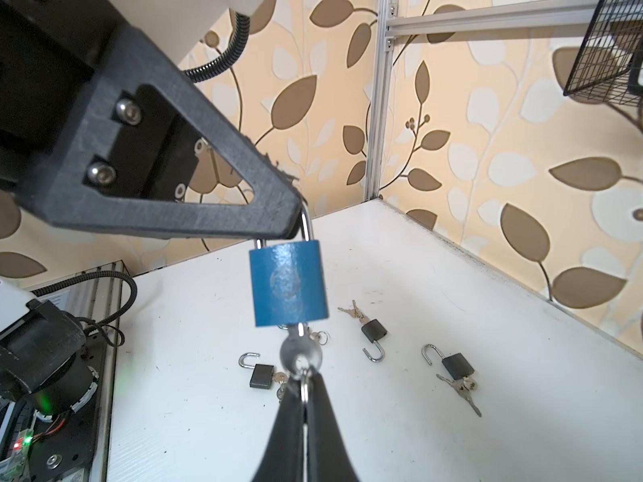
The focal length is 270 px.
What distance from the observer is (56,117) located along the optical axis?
3.12 inches

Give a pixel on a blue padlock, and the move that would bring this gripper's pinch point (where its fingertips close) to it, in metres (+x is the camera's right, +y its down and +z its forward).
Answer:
[289, 285], offset (-0.004, -0.035, -0.009)

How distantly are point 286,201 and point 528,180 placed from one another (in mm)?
594

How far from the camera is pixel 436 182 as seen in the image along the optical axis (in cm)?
69.6

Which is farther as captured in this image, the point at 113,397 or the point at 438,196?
the point at 438,196

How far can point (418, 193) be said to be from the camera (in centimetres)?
75.6

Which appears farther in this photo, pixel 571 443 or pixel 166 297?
pixel 166 297

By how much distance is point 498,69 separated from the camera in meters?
0.513

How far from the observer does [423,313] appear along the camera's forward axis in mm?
501

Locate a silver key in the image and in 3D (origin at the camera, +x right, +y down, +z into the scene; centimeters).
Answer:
(301, 352), at (-0.7, 3.4, 8.8)

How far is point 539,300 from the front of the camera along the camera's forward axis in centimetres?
52.2

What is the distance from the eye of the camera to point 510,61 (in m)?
0.493

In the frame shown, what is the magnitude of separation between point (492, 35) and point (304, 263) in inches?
24.98

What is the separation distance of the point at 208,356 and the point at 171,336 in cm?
8.6

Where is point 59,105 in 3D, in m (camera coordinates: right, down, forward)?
(-0.082, -0.040, 0.079)

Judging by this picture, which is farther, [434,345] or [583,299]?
[583,299]

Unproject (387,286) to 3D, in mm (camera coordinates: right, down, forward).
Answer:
(131, 84, 555)

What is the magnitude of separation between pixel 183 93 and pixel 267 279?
0.063 metres

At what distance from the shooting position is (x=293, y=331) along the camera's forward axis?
0.293 feet
